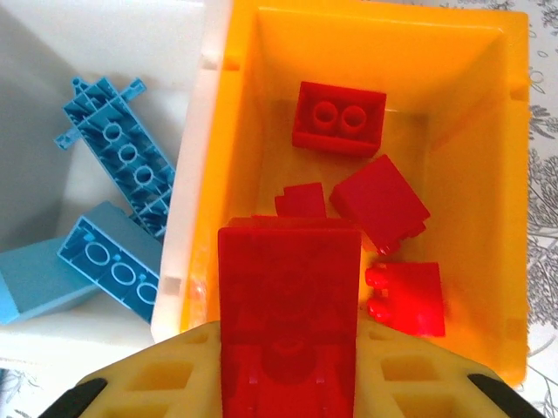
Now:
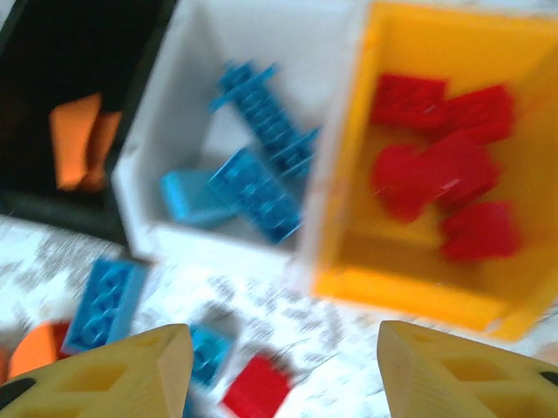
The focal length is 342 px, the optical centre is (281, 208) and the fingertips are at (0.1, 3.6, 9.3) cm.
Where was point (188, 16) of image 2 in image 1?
out of view
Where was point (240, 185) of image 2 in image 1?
[100, 256]
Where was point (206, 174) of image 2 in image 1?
[58, 242]
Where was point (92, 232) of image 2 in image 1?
out of view
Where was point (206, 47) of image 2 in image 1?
[35, 65]
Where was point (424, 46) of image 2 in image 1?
[316, 50]
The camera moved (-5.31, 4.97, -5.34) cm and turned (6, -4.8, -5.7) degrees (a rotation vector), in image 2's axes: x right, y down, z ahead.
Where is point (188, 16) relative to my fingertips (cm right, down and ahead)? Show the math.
Same point in image 1: out of view, so can't triangulate
Estimated depth ≈ 21.5 cm
Right of the camera = (x − centre x) × depth ÷ focal length = (188 − 281) × 21.5 ÷ 342 = -5.8 cm
Down from the camera = (y − centre y) × depth ÷ focal length = (16 − 208) × 21.5 ÷ 342 = -12.1 cm
Offset = (right, down, depth) − fingertips = (-5.8, -12.1, 21.5) − (0.1, 3.6, 9.3) = (-5.9, -15.7, 12.2) cm
Between the fingers? no
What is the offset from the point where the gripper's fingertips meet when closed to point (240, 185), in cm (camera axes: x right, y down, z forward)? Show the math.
Same point in image 1: (100, 256)
Lens distortion: small
With the camera's turn undone = (100, 256) rotated by (-6, 4.8, 5.7) degrees = (127, 274)
Shift in x = 127 − 240 = -113 px
Pixels from centre = 127 − 281 = -154 px
Depth = (focal length × move right − pixels from centre × move ahead) ÷ shift = (342 × (-5.31) − (-154) × (-5.34)) ÷ (-113) = (-1816.02 − 822.36) ÷ (-113) = -2638.38 ÷ (-113) = 23.3 cm
Right of the camera = (x − centre x) × depth ÷ focal length = (240 − 281) × 23.3 ÷ 342 = -2.8 cm
Down from the camera = (y − centre y) × depth ÷ focal length = (185 − 208) × 23.3 ÷ 342 = -1.6 cm
Offset = (right, down, depth) − fingertips = (-2.8, -1.6, 23.3) − (0.1, 3.6, 9.3) = (-2.9, -5.2, 14.0) cm
Between the fingers? no
